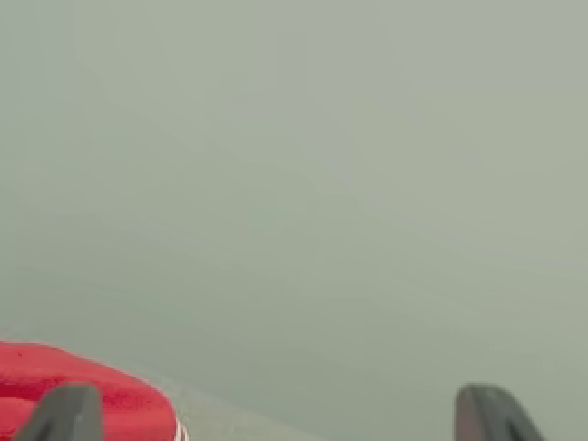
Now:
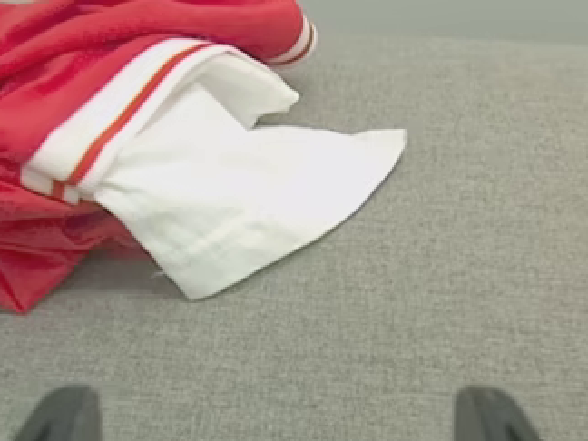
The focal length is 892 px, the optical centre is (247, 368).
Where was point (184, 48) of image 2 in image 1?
out of view
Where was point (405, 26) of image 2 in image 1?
[298, 370]
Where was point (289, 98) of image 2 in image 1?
out of view
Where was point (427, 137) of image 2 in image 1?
out of view
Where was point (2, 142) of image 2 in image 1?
out of view
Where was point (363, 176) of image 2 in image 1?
out of view
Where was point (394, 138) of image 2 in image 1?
out of view
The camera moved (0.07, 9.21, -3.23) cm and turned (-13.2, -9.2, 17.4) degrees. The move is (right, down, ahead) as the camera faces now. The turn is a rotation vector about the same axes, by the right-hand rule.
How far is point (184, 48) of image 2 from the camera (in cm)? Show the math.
Same point in image 1: out of view, so can't triangulate
Depth by eye ≈ 31.2 cm
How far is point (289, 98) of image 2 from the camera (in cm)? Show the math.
Same point in image 1: out of view, so can't triangulate
Depth by eye ≈ 35.0 cm
